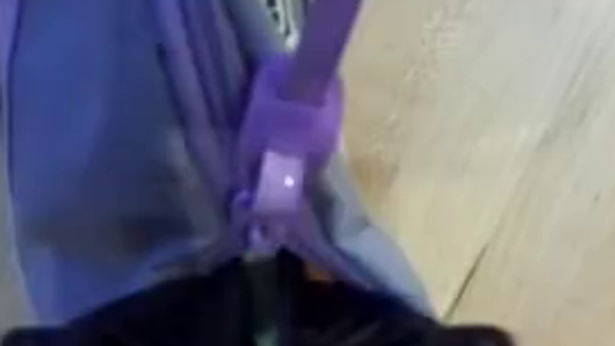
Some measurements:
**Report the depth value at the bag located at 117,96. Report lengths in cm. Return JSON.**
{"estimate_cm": 18.4}

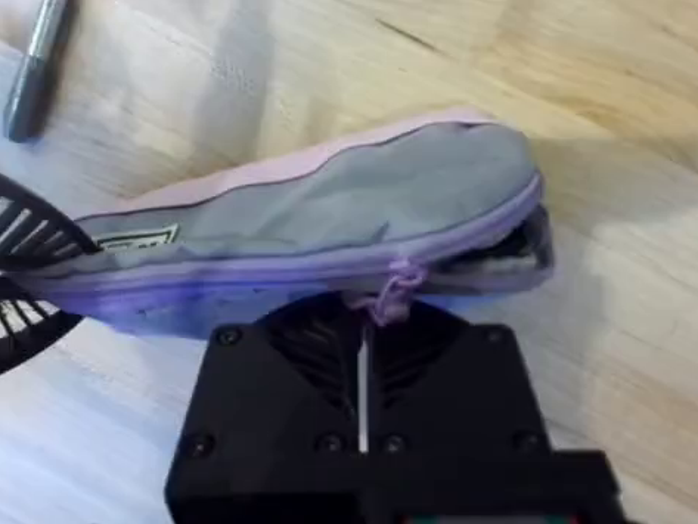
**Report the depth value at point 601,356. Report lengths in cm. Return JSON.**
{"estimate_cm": 25.4}

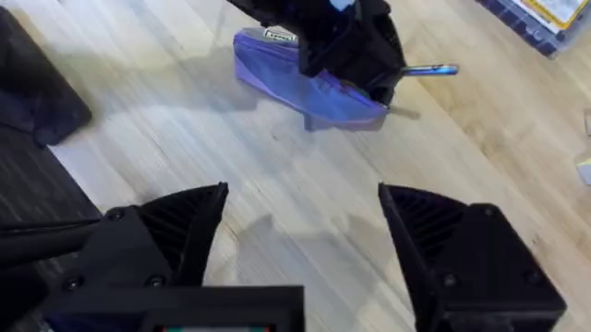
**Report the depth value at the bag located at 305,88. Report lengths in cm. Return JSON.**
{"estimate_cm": 41.5}

